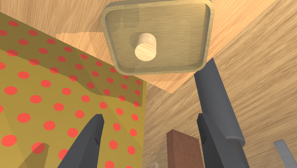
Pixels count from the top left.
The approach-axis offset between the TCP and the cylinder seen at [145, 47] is 13.1 cm.
